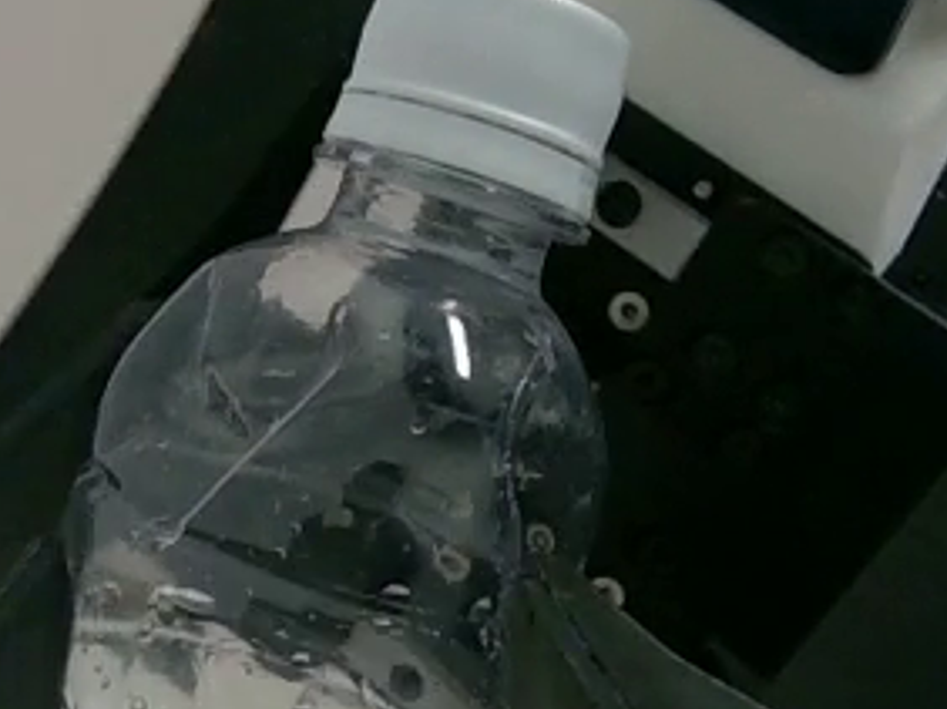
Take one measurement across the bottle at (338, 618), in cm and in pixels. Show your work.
Actual span ≈ 4.7 cm
Edge pixels: (73, 547), (498, 662)
Span in the image = sqrt((498 - 73)^2 + (662 - 547)^2) = 440 px
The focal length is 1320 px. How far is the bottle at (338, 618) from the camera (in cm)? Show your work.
Distance = focal length * actual span / span in the image = 1320 * 4.7 / 440 = 14.1 cm
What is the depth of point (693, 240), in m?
0.170
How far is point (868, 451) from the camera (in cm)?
15.6
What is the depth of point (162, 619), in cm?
13.7
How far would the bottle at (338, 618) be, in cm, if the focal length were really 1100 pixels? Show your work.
Distance = focal length * actual span / span in the image = 1100 * 4.7 / 440 = 11.8 cm
